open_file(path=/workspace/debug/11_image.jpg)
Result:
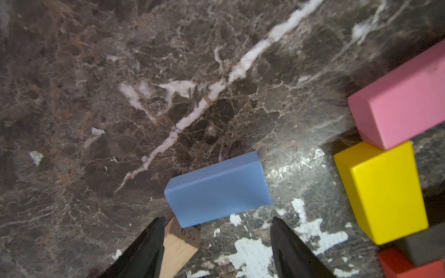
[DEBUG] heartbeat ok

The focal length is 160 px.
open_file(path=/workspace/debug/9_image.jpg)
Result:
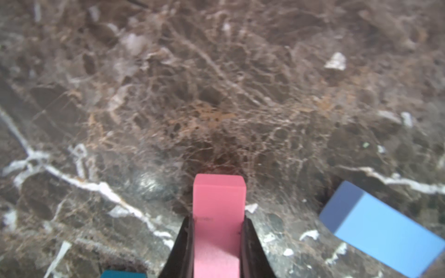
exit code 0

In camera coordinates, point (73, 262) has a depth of 0.110 meters.
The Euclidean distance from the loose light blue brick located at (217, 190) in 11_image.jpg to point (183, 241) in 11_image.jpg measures 0.046 meters.
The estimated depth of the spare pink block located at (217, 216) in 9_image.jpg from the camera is 0.084 meters.
